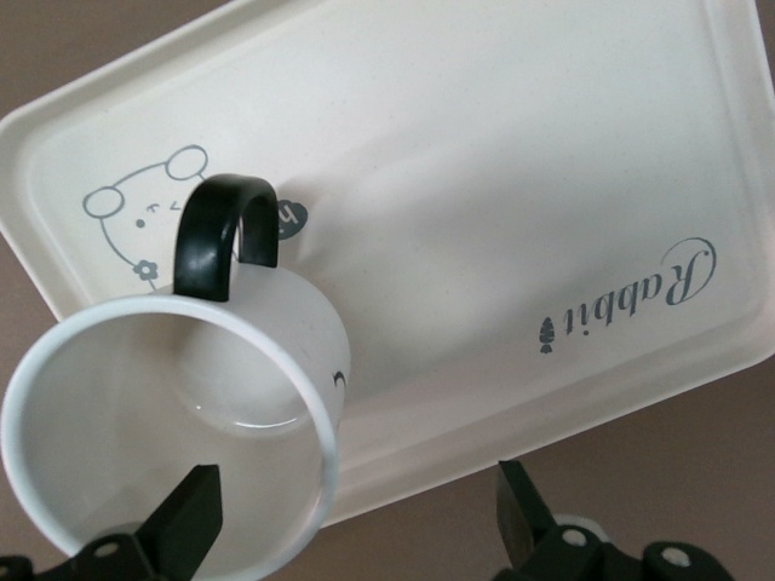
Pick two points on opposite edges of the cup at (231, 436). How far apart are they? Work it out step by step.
True span: about 8.9 cm
Endpoints: (102, 302), (317, 526)
Apparent span = sqrt((317 - 102)^2 + (526 - 302)^2) = 310 px
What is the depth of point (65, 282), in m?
0.208
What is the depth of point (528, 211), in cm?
20.2
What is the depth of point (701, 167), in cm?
19.7
